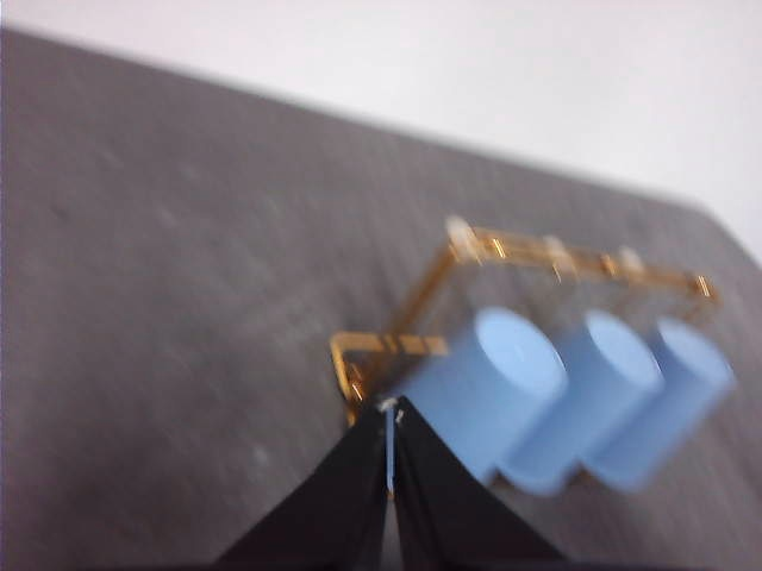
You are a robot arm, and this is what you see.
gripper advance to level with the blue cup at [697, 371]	20.9 centimeters
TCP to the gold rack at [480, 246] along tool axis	19.1 centimeters
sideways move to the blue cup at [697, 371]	right 20.0 centimeters
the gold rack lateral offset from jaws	right 5.1 centimeters
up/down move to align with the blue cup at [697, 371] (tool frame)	down 10.6 centimeters
